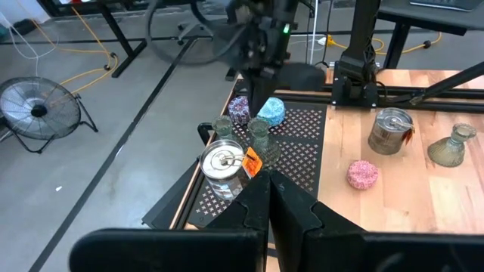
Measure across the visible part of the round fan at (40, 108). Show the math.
Real size ≈ 48.3 cm
Edge pixels: (40, 78), (40, 139)
Apparent size = 139 - 78 = 61 px
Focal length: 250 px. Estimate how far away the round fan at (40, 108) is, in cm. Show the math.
Depth = focal length · real size / apparent size = 250 · 48.3 / 61 = 198.0 cm
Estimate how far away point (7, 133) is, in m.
2.322
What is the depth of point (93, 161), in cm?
190.9
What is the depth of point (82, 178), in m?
1.813
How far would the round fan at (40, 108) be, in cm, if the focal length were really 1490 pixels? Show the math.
Depth = focal length · real size / apparent size = 1490 · 48.3 / 61 = 1179.8 cm
